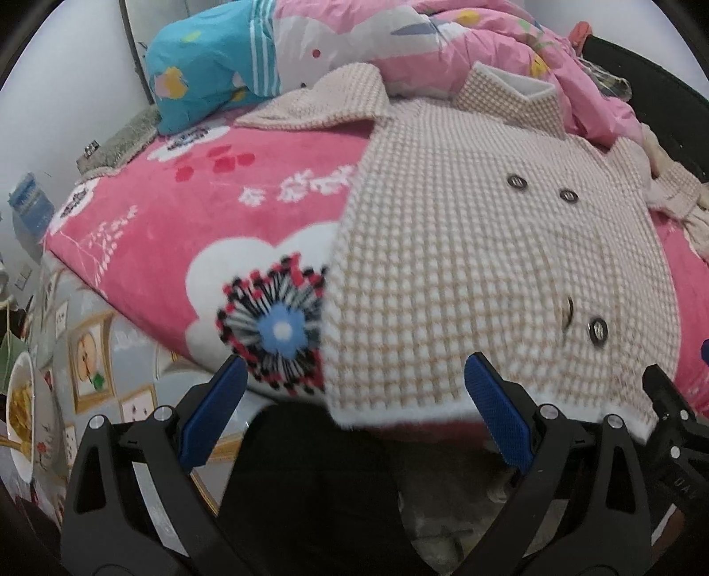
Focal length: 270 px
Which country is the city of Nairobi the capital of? Kenya
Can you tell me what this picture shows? A beige-and-white checked garment with dark buttons is spread out on a bed with pink flowered bedding, with black and blue gripper fingers in the foreground.
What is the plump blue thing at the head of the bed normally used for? Resting your head on
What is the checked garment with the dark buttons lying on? The checked garment is lying on a bed with pink flowered bedding.
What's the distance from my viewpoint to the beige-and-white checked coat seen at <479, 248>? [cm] ~21.0 cm.
